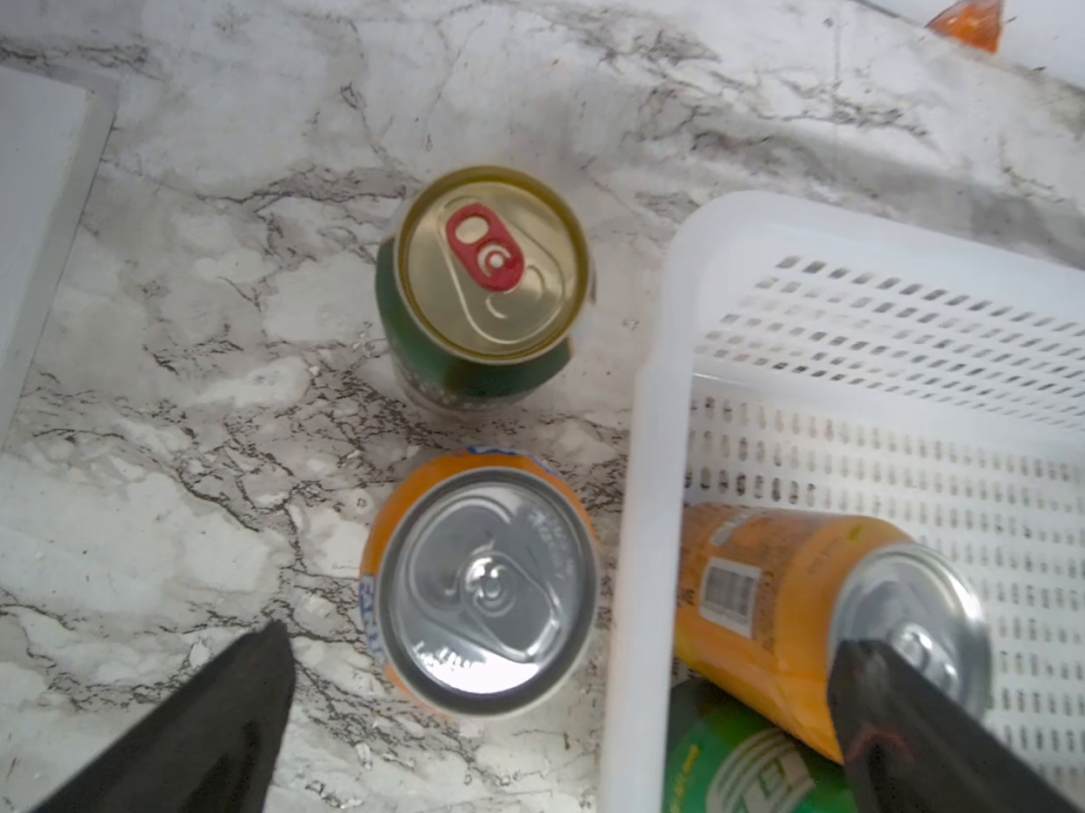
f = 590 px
- width across the gold-topped dark green can seen at (484, 260): 5.9 cm.
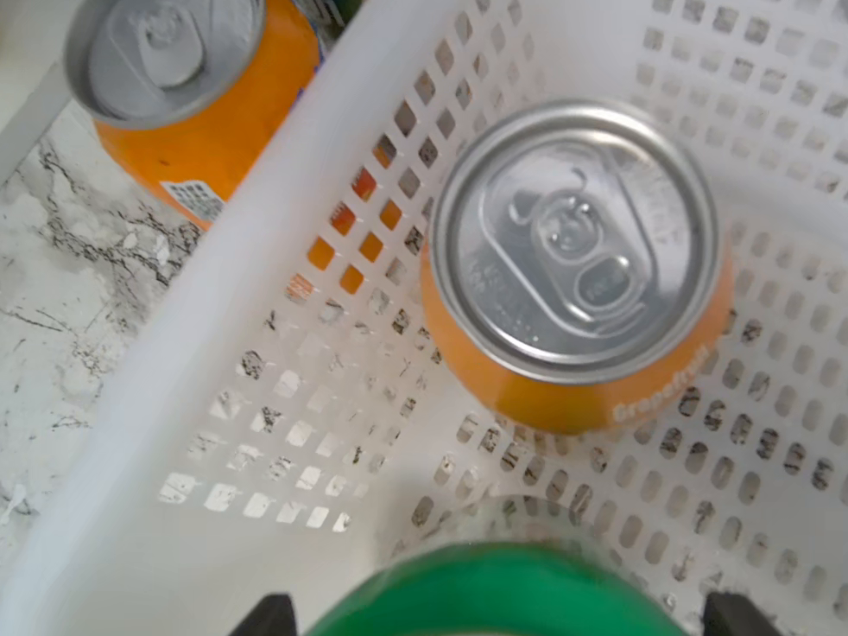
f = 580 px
- width across the silver can seen at (572, 276): 5.5 cm.
